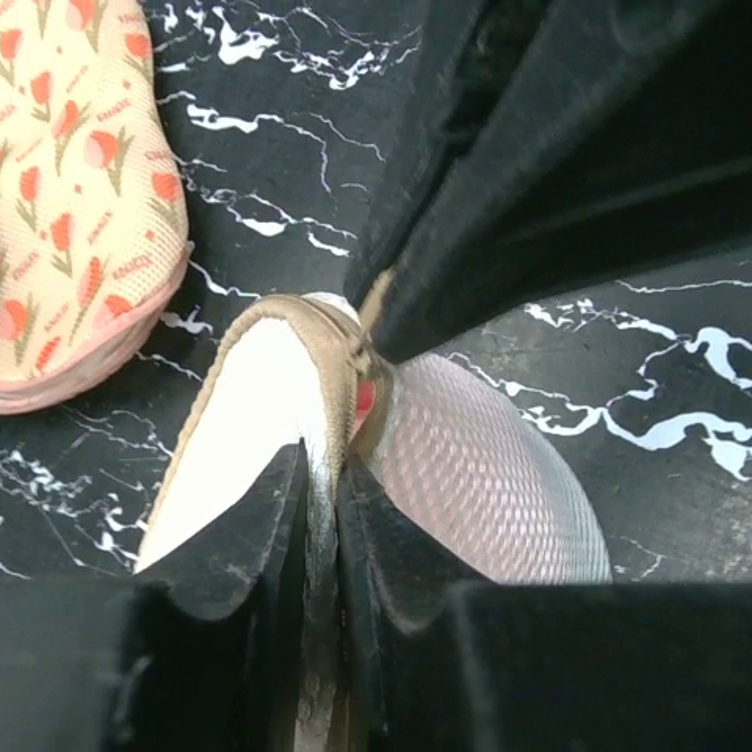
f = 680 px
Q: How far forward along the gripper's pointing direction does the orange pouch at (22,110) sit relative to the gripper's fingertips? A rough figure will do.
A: 33 cm
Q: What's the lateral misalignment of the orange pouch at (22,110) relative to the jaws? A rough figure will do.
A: Left by 20 cm
